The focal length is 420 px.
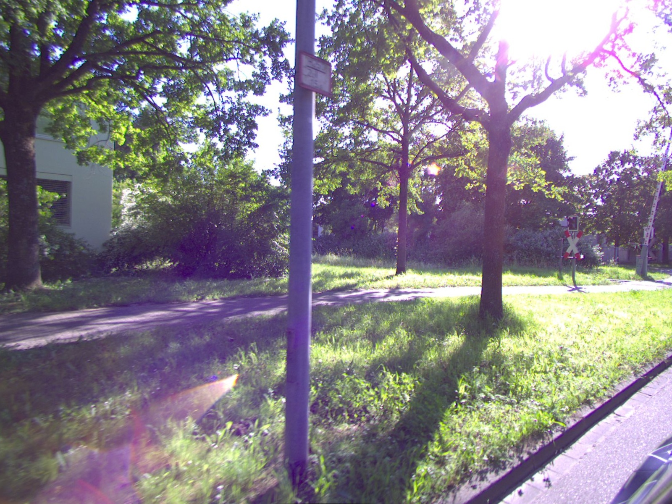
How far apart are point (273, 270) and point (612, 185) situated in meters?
45.6

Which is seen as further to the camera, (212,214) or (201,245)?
(201,245)

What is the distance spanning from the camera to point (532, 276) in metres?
17.6

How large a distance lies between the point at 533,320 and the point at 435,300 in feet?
8.16

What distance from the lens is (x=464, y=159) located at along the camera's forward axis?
20295 mm

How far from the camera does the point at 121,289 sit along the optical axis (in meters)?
9.99

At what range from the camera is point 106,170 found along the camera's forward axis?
1722cm

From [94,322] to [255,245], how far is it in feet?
28.4

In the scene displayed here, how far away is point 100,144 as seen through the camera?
1701 centimetres

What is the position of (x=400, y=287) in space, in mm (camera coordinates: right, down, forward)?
(1975, 1057, 13009)

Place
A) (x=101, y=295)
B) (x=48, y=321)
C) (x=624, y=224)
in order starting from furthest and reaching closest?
1. (x=624, y=224)
2. (x=101, y=295)
3. (x=48, y=321)

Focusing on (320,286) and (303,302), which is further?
(320,286)

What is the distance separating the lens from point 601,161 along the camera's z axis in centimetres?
4845

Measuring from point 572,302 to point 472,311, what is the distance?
383 centimetres

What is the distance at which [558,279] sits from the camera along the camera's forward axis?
16978 millimetres

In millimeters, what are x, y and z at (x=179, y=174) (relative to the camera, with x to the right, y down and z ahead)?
(-6318, -3013, 16603)

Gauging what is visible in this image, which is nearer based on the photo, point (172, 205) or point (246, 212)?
point (246, 212)

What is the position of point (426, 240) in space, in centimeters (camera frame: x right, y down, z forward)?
(884, -111, 4088)

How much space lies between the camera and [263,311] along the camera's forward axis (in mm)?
7753

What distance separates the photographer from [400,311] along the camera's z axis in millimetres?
7843

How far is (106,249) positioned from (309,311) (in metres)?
12.7

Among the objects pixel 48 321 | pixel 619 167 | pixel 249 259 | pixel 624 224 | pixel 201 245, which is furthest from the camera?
pixel 619 167

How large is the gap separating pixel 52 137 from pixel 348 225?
3474 centimetres
